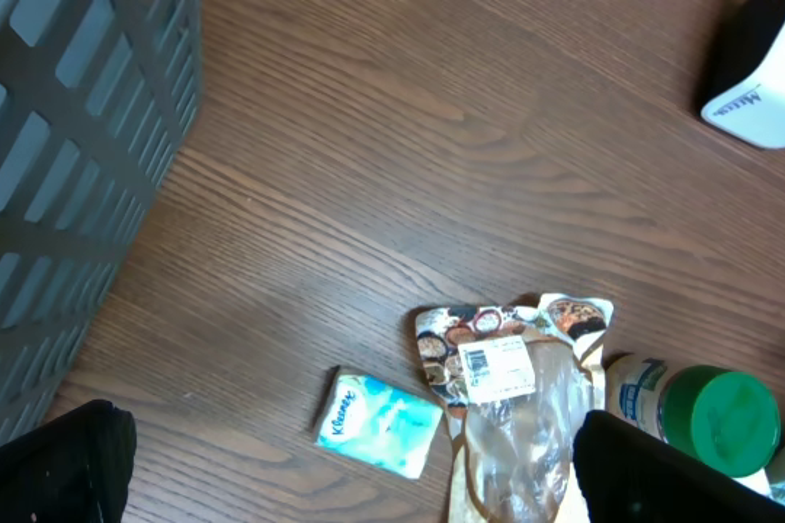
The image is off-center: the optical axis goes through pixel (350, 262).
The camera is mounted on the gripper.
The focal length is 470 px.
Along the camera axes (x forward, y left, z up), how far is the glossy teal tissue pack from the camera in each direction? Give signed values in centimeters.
(31.0, -1.9, -10.4)
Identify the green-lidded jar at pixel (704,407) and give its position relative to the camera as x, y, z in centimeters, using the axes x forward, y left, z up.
(28.9, -22.0, -9.0)
